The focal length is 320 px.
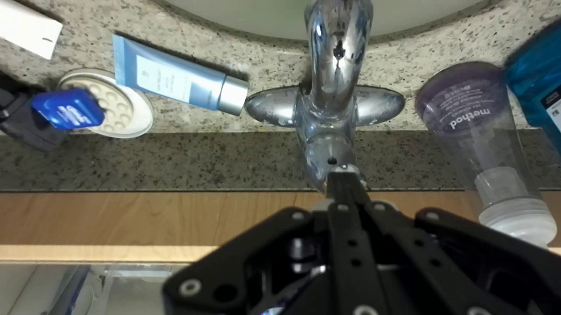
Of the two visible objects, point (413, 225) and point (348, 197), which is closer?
point (413, 225)

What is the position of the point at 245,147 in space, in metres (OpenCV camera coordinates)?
(-0.041, -0.012, 0.352)

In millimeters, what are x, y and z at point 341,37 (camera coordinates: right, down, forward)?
(35, -73, 194)

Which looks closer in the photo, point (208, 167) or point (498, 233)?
point (498, 233)

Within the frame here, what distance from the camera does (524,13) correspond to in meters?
0.252

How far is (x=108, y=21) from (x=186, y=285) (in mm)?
257

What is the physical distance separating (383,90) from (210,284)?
27.2 centimetres

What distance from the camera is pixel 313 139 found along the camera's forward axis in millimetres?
274

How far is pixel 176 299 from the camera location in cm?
8.0

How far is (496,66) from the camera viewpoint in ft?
0.952

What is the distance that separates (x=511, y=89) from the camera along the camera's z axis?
274mm

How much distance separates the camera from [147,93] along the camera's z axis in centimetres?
32.3

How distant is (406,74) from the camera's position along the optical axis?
0.299 metres

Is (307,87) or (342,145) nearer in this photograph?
(342,145)

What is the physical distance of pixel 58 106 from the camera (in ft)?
0.970

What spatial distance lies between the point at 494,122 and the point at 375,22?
13.1 centimetres

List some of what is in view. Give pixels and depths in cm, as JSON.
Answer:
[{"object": "round white dish", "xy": [144, 116], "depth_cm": 34.1}, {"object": "soap bottle", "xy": [475, 127], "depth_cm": 26.2}, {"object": "blue tube", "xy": [170, 76], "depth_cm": 28.4}, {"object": "blue box", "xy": [68, 109], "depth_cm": 29.7}, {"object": "chrome tap", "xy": [331, 103], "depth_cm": 23.2}]

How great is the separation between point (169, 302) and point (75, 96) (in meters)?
0.283
